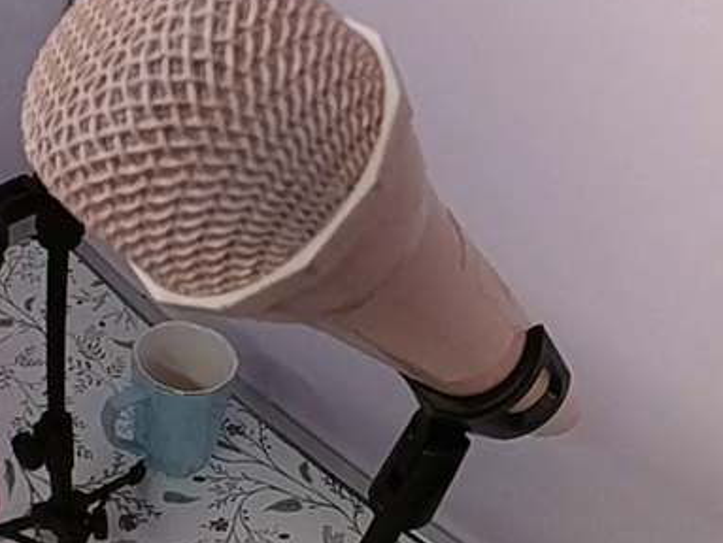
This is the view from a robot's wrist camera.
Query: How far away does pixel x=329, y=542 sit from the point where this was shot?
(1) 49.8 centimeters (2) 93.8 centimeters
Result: (1)
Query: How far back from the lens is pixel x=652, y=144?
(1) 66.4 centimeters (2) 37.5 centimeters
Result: (2)
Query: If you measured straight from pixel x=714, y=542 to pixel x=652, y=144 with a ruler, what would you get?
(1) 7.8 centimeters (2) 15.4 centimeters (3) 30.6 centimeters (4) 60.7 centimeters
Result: (3)
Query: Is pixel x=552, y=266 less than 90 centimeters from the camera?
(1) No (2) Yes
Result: (2)
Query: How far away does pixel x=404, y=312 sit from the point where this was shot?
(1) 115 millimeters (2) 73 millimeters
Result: (1)
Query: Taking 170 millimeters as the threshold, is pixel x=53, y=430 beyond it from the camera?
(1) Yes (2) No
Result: (1)
